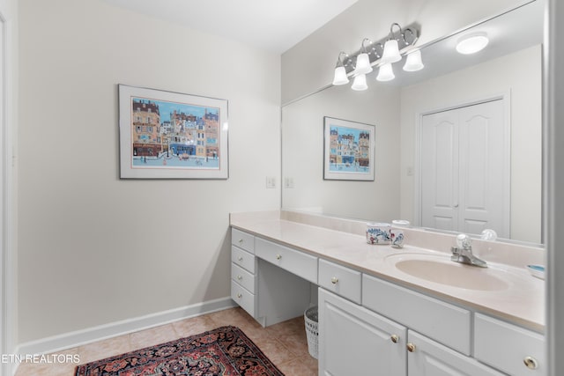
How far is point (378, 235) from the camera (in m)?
1.754
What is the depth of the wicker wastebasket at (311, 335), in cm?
186.7
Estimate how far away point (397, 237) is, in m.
1.669
